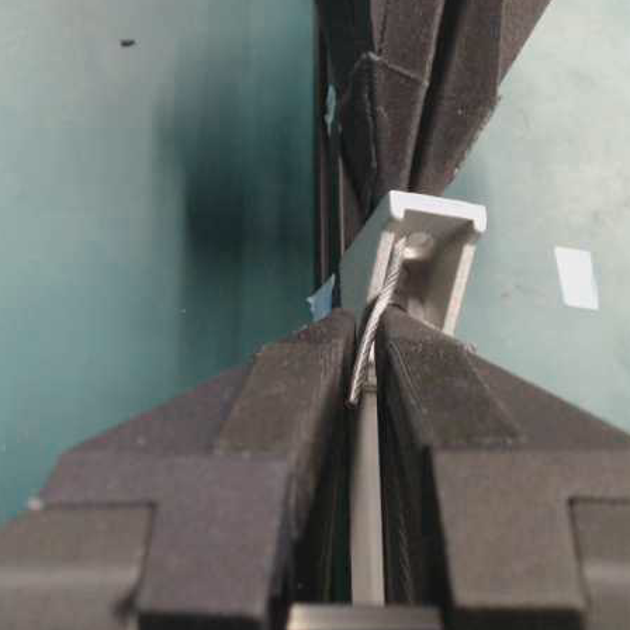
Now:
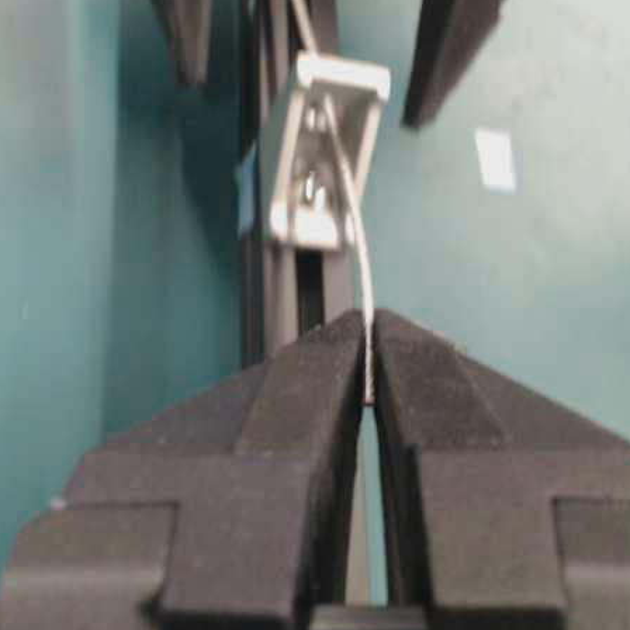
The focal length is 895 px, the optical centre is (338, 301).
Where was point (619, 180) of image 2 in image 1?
out of view
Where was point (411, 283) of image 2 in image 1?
hidden
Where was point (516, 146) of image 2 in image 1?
[597, 261]
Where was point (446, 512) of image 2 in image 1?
moved
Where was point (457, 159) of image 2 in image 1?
[537, 274]
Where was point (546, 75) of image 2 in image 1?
[626, 186]
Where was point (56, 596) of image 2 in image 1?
on the gripper
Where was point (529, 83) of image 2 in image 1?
[609, 195]
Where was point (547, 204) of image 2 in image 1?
out of view
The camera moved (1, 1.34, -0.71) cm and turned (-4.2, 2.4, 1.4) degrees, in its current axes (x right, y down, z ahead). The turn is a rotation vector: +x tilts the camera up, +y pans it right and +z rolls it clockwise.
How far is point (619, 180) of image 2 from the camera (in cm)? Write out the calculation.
Match in image 1: out of view, so can't triangulate
Depth by eye ≈ 26.8 cm
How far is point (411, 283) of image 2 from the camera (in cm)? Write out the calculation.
Match in image 1: hidden, so can't triangulate
Depth by eye ≈ 23.2 cm
